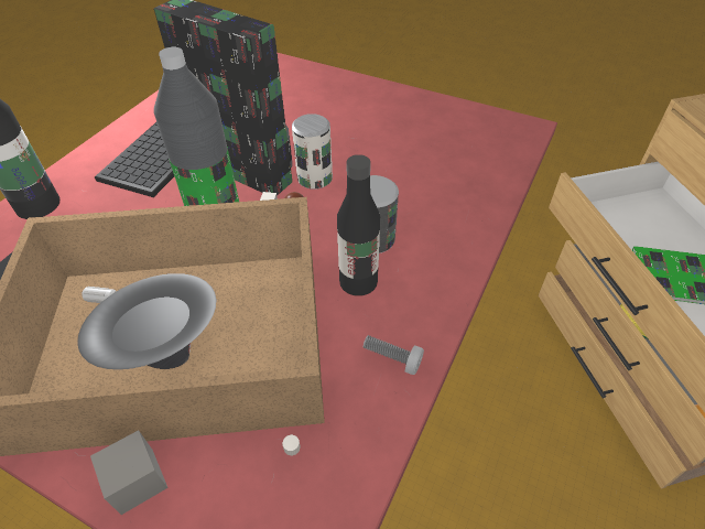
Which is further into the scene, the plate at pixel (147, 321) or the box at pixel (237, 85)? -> box
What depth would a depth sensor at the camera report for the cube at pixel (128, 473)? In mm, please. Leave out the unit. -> 581
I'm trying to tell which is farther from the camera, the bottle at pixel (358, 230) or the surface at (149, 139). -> surface at (149, 139)
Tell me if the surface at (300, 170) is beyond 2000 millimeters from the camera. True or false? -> false
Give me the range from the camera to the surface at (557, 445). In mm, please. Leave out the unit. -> 1310
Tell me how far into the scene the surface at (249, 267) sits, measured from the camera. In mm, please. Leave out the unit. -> 850
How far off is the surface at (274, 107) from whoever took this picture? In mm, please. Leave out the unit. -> 856
